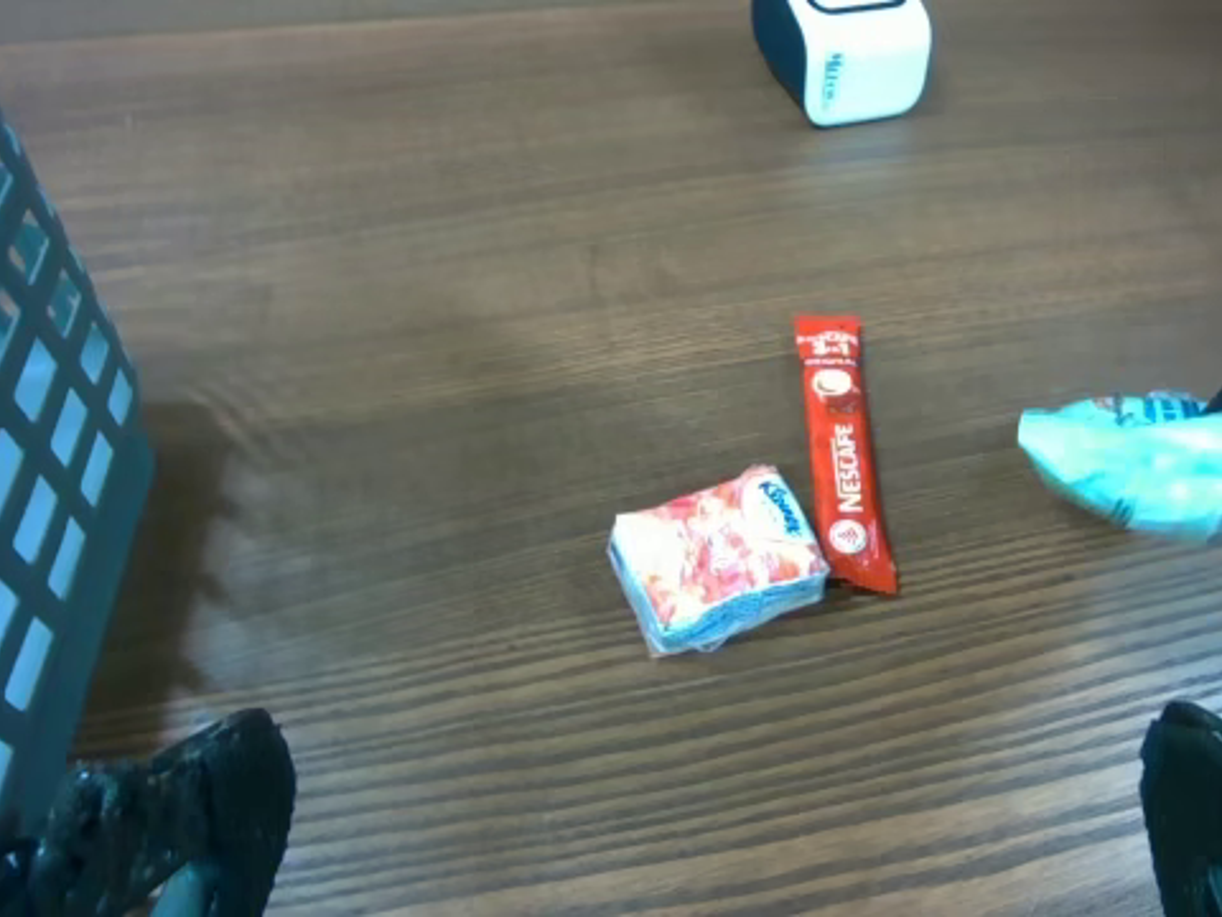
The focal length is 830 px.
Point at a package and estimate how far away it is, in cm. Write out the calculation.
Location: (714, 556)
Edge pixels: (630, 598), (807, 518)
Span in the image = sqrt((807 - 630)^2 + (598 - 518)^2) = 194 px
True span ≈ 7.2 cm
Depth = focal length * true span / span in the image = 830 * 7.2 / 194 = 30.8 cm
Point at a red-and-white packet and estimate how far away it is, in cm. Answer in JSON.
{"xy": [828, 334], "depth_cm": 40.5}
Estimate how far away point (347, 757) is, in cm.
28.0
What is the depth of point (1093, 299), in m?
0.451
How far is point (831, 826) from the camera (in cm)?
27.7
